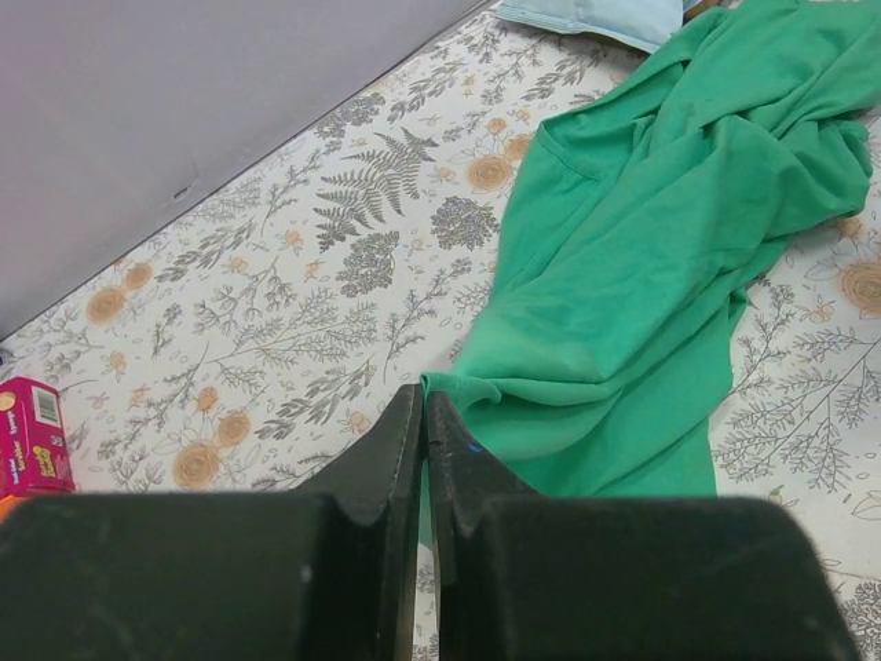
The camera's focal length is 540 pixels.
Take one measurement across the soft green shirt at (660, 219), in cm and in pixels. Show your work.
True size ≈ 21.5 cm
Endpoints: (529, 152), (761, 272)
Size in the image = sqrt((761 - 529)^2 + (272 - 152)^2) = 261 px
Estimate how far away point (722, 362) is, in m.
0.366
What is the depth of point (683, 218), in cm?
36.4
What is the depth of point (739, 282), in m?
0.391
